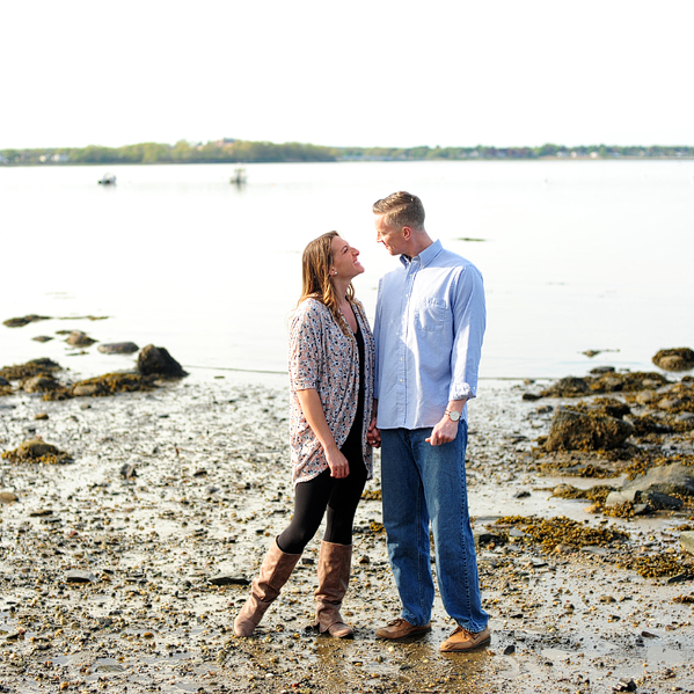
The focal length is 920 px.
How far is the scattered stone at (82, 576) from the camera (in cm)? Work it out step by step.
Opposite edges: (65, 575), (95, 576)
Actual size ≈ 21.5 cm
Size in the image = √((95 − 65)² + (576 − 575)²) = 30 px
Distance = focal length × actual size ÷ size in the image = 920 × 21.5 ÷ 30 = 659.3 cm
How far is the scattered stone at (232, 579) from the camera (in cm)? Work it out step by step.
Opposite edges: (208, 581), (250, 581)
Actual size ≈ 29.7 cm
Size in the image = 250 − 208 = 42 px
Distance = focal length × actual size ÷ size in the image = 920 × 29.7 ÷ 42 = 650.6 cm
